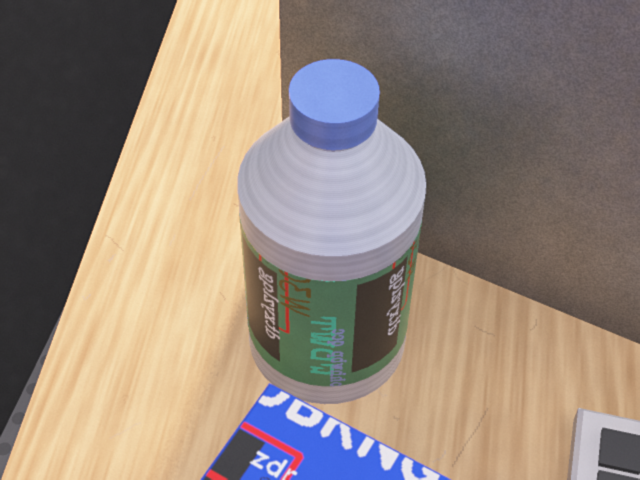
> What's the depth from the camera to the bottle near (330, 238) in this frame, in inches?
14.5 inches
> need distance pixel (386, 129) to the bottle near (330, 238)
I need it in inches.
1.8 inches
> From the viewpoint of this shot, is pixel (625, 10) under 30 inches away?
yep
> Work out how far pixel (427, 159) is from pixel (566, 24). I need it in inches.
4.0 inches
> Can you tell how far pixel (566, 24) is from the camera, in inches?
14.5 inches
